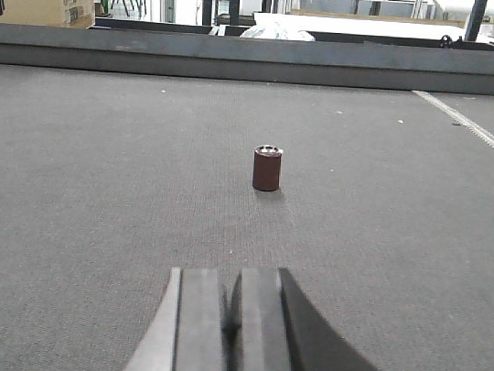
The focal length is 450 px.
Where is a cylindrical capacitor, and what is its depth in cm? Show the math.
Location: (267, 168)
Edge pixels: (264, 190), (269, 145)
Size in the image = √((269 − 264)² + (190 − 145)²) = 45 px
Physical size ≈ 4.8 cm
Distance = focal length × physical size ÷ size in the image = 450 × 4.8 ÷ 45 = 48.0 cm
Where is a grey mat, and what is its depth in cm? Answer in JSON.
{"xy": [73, 202], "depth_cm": 43.0}
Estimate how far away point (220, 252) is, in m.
0.372
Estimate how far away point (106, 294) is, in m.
0.320
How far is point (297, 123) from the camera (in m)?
0.675
